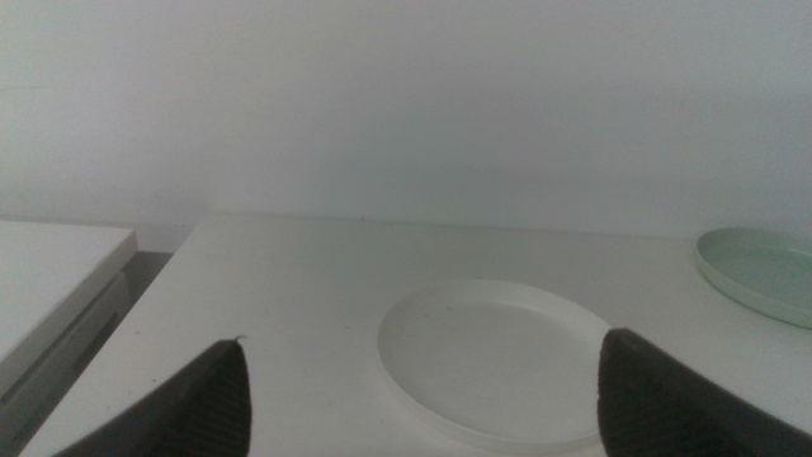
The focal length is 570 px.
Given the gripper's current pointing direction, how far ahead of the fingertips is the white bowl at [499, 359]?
Still 10.7 inches.

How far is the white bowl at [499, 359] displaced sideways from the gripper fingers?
I'd say 2.6 inches right.

